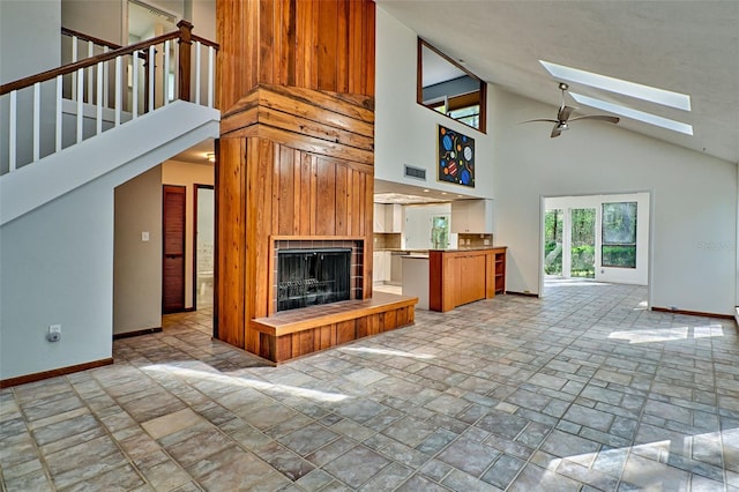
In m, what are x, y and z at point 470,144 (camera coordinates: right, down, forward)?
(2.06, -2.06, 7.66)

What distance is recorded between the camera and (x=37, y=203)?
3.13 m

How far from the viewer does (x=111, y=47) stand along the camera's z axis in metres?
4.23

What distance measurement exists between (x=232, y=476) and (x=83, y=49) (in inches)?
216

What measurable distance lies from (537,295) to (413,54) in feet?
17.6

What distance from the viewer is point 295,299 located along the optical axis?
14.7 feet

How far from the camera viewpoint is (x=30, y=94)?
12.1ft

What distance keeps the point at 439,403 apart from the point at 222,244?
2929 mm

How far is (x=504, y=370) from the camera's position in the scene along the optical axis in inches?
141

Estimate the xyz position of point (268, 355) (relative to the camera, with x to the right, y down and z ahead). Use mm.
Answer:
(-1013, 1094, 3775)

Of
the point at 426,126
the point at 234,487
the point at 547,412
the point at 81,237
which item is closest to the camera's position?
the point at 234,487

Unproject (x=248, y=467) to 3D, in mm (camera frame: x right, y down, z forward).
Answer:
(-655, 1201, 2045)

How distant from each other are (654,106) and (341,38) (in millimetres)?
3888

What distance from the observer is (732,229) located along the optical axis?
593cm

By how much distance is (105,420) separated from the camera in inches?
99.6

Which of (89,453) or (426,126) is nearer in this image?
(89,453)

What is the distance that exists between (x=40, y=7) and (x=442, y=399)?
5.25 m

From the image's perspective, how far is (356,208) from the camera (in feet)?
16.4

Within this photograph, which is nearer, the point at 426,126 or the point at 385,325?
the point at 385,325

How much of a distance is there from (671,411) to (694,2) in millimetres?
2729

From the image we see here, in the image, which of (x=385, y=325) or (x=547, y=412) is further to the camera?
(x=385, y=325)

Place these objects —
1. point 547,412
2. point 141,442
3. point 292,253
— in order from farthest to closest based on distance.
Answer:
point 292,253 > point 547,412 > point 141,442

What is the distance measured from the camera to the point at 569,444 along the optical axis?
91.4 inches
